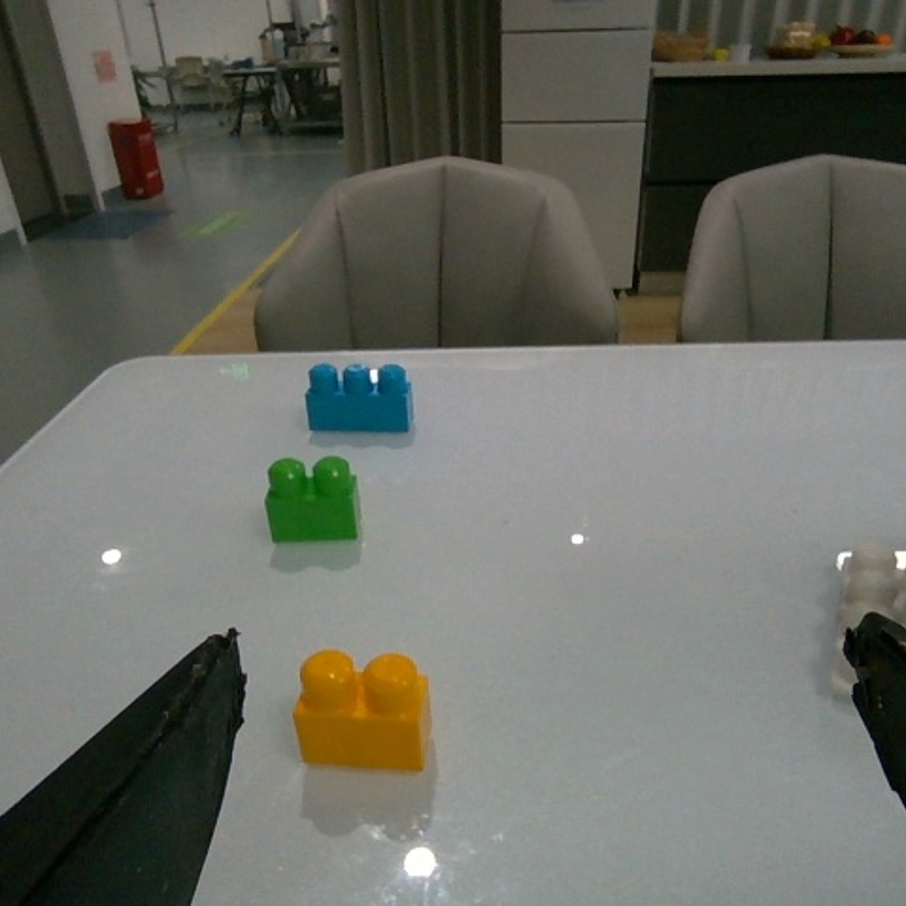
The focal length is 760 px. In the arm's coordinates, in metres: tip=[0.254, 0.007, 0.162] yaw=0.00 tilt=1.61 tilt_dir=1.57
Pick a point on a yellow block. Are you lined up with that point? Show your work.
Yellow block: pixel (359, 710)
Spot straight below the gripper: below the image
Error right in the image ≈ -0.053 m
Error up in the image ≈ 0.190 m
Image right, in the arm's axes = (cos(yaw), sin(yaw)) = (cos(0.00), sin(0.00)) = (1.000, 0.000)
Image up, in the arm's axes = (-sin(yaw), cos(yaw)) = (0.000, 1.000)
Move = error right · image right + error up · image up = -0.053 · (1.000, 0.000) + 0.190 · (0.000, 1.000) = (-0.053, 0.190) m
Target = tip + move = (0.254, 0.007) + (-0.053, 0.190) = (0.201, 0.197) m
Distance to move = √((-0.053)² + 0.190²) = 0.197 m
Lined up (within 0.02 m)? 0.197 ≥ 0.02, so no
